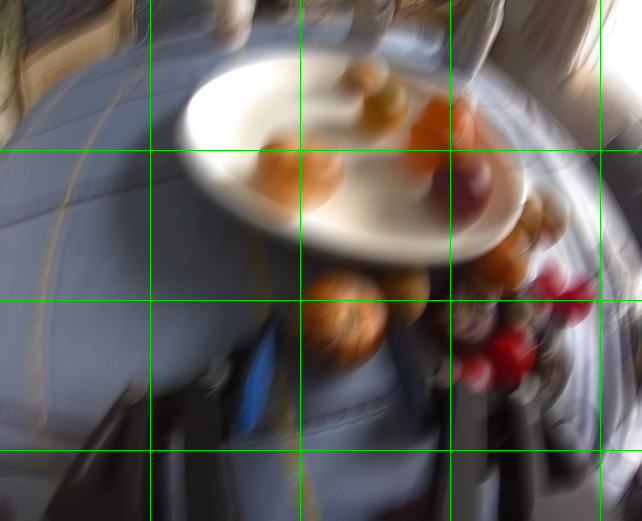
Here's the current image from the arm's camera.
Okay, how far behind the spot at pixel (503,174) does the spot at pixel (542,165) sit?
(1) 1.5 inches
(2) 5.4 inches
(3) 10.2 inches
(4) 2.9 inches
(4)

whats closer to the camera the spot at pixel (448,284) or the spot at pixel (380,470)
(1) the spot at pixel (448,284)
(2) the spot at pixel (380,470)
(2)

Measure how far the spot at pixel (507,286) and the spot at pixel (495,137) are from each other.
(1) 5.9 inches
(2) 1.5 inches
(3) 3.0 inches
(1)

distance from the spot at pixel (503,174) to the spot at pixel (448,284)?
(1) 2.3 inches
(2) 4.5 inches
(2)

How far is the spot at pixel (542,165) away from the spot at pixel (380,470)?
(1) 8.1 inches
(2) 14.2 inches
(2)

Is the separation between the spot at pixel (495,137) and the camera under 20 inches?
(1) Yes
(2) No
(1)

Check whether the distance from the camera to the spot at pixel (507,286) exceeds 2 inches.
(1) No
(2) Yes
(2)

